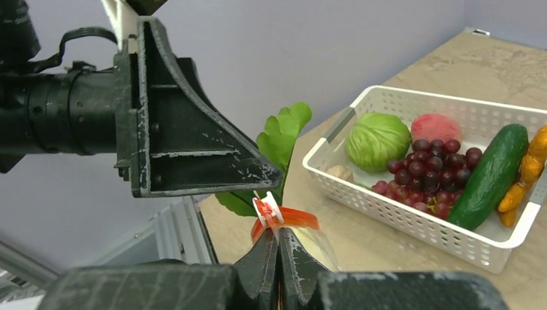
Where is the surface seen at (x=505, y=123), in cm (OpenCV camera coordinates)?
(32.3, -4.3, 43.9)

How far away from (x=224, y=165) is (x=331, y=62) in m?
0.523

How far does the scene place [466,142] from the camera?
490 mm

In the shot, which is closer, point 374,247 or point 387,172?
point 374,247

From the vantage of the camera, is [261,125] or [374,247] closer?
[374,247]

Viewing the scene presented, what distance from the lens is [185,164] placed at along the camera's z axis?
19.4 centimetres

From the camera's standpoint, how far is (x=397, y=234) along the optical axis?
0.454 metres

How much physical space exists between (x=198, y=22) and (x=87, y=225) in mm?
440

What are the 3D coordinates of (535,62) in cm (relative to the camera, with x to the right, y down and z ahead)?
(47.8, -16.8, 57.2)

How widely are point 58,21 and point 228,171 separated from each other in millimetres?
428

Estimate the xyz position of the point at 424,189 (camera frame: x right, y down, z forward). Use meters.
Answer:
(0.208, 0.047, 0.443)

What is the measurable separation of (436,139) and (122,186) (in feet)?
1.819

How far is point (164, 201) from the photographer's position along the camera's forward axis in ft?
2.242

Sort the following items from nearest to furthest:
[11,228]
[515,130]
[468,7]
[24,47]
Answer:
[24,47] < [515,130] < [11,228] < [468,7]

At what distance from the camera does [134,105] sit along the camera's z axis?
18.7cm

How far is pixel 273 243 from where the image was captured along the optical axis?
0.116 metres

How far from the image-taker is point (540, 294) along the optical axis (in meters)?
0.340

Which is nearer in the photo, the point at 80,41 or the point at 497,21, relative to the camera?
the point at 80,41

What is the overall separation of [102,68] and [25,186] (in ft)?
0.815

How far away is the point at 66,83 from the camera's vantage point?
0.671ft

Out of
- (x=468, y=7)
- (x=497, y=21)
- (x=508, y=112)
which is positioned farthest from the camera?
(x=468, y=7)

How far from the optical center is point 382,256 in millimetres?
442

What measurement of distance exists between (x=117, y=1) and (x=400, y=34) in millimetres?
636
